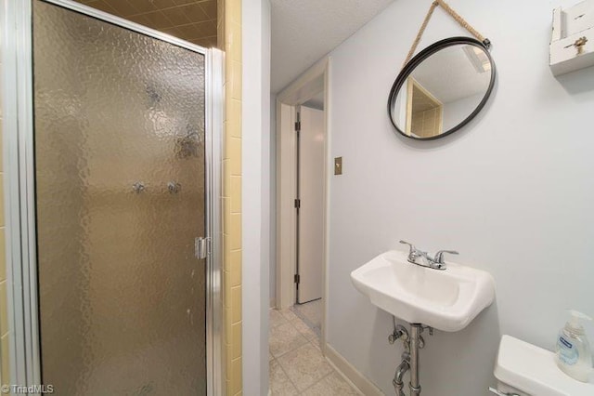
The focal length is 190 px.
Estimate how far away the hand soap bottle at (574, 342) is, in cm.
50.6
